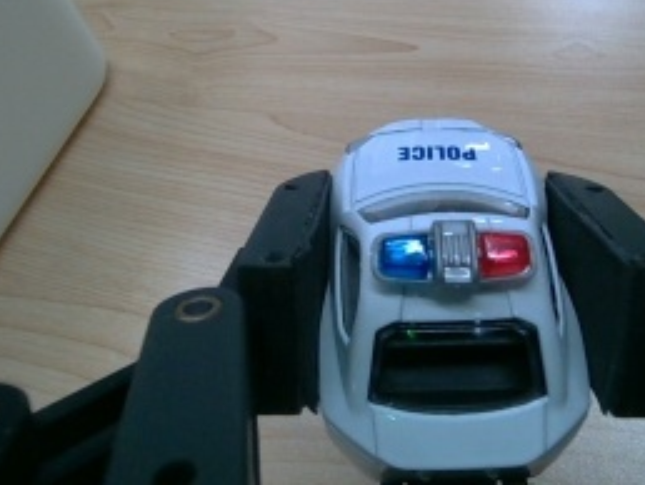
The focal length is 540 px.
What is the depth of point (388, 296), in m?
0.08
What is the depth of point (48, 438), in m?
0.06
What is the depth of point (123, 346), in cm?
19.0
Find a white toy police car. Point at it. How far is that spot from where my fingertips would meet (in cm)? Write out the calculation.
Where the fingertips would meet: pixel (434, 226), depth ≈ 11.2 cm
White toy police car: pixel (456, 396), depth ≈ 7.6 cm
Ahead = object depth - fingertip depth = 7.6 - 11.2 = -3.6 cm
Right of the fingertips ≈ 0.0 cm
Down from the fingertips ≈ 2.1 cm
Total distance = √(ahead² + right² + down²) = √((-3.6)² + 0.0² + 2.1²) = 4.2 cm
